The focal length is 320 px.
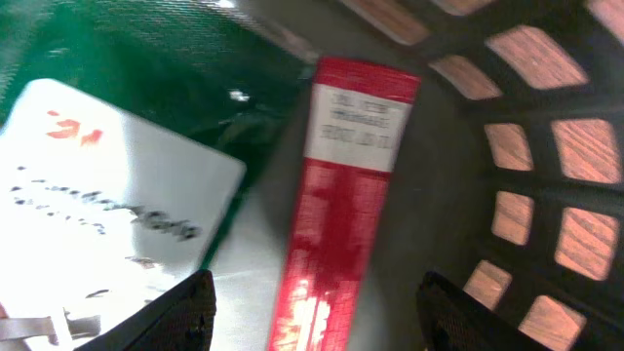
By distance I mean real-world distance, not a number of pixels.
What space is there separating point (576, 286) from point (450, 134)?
0.056 meters

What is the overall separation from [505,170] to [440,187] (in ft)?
0.070

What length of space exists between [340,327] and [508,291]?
59 millimetres

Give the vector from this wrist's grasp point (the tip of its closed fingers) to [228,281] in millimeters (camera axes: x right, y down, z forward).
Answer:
(-30, 4, 16)

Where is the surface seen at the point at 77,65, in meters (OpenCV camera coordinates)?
(-0.068, -0.031, 0.089)

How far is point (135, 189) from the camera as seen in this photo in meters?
0.096

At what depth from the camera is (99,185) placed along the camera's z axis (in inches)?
3.64

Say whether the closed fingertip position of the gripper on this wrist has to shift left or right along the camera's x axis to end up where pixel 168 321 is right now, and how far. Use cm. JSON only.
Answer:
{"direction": "left", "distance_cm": 3.1}

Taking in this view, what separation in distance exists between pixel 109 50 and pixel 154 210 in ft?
0.160

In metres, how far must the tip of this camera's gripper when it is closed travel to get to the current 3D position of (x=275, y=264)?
0.022

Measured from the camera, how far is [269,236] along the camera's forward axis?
0.365ft

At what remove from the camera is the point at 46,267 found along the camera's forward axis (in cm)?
9.2

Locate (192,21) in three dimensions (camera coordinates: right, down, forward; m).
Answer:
(-0.037, -0.046, 0.094)

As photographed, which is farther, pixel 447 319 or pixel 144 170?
pixel 144 170

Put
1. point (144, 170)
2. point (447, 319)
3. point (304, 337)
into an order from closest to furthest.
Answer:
point (447, 319)
point (144, 170)
point (304, 337)

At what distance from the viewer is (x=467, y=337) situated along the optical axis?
0.218 feet

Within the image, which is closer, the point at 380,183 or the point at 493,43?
the point at 493,43

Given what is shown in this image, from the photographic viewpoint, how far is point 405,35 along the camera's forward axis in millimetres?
91

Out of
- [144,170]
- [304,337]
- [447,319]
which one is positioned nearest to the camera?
[447,319]

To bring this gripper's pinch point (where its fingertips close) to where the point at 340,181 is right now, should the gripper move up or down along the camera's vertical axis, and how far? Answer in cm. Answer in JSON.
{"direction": "up", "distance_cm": 3.2}

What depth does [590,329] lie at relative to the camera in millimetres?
81

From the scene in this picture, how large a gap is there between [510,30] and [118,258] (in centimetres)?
12.3

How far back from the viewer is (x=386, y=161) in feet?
0.359

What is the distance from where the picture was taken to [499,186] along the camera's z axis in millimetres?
108

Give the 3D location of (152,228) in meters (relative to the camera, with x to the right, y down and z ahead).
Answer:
(-0.052, 0.017, 0.100)

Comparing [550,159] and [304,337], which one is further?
[304,337]

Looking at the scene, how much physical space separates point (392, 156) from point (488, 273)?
5.3 cm
